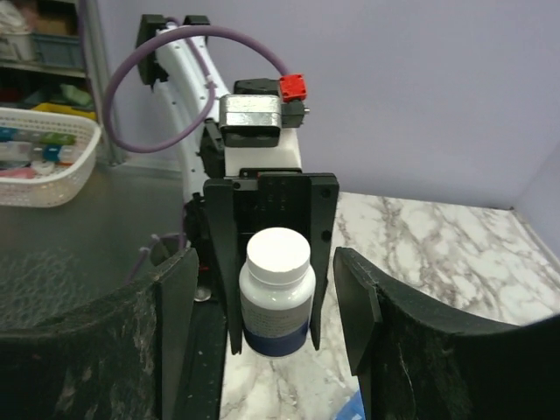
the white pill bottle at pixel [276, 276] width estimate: 1.8 inches
